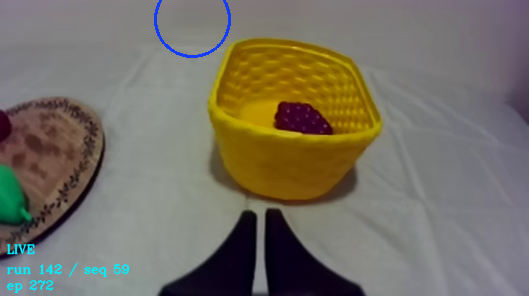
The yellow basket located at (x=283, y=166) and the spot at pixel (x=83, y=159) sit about 0.252 m from each other.
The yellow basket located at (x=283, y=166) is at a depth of 0.293 m.
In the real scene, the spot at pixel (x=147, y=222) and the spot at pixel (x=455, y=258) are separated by 0.359 m, point to point.
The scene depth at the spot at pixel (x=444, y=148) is 0.465 m.
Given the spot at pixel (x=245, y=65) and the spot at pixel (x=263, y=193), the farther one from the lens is the spot at pixel (x=245, y=65).
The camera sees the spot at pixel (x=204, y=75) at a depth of 0.523 m.
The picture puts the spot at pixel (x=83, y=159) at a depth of 0.331 m.
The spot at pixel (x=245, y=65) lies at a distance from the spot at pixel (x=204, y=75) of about 0.128 m.
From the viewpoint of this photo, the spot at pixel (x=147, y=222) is 0.296 m away.
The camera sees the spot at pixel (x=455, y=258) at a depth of 0.307 m.
